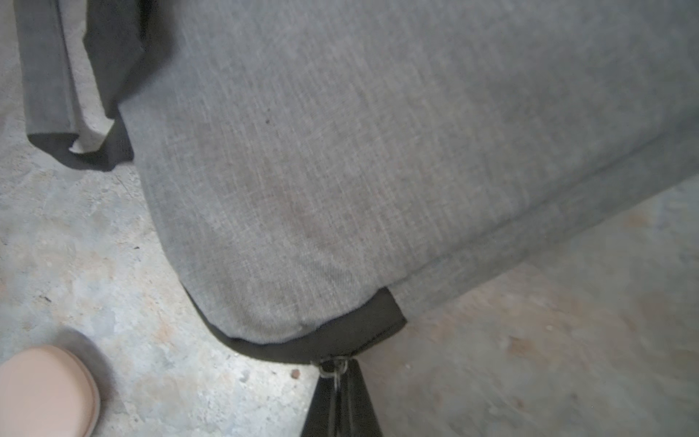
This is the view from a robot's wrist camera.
Quick one: pixel (328, 418) or pixel (389, 133), which is farther out from the camera?
A: pixel (389, 133) B: pixel (328, 418)
Answer: A
For my depth test, please say which of pixel (88, 200) and pixel (173, 131) is the farther object.
A: pixel (173, 131) B: pixel (88, 200)
Answer: B
Work out how far pixel (331, 43) is from the camera's viewpoint.
A: 0.092 m B: 0.307 m C: 0.168 m D: 0.562 m
Answer: A
which is deeper pixel (136, 186) or pixel (185, 179)
A: pixel (136, 186) B: pixel (185, 179)
Answer: A
